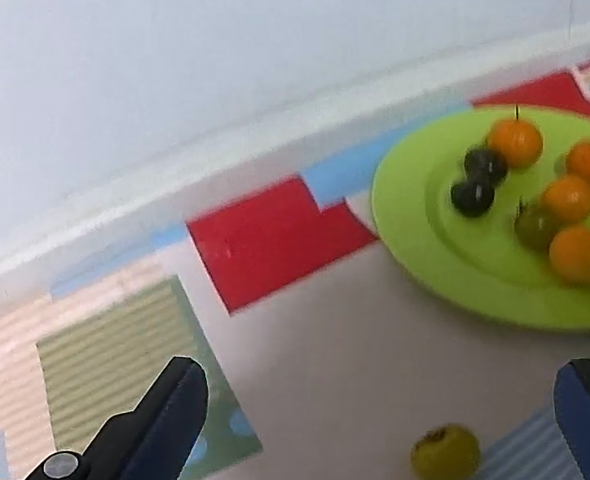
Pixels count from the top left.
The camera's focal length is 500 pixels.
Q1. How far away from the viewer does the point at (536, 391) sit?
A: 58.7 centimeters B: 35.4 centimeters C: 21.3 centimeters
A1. C: 21.3 centimeters

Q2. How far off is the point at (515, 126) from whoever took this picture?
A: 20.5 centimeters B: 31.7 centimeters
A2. B: 31.7 centimeters

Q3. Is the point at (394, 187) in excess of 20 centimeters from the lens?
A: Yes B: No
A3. A: Yes

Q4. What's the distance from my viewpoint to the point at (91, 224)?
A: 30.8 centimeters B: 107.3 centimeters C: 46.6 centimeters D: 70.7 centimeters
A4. A: 30.8 centimeters

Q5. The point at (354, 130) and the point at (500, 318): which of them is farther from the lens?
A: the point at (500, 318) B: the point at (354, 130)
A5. B: the point at (354, 130)

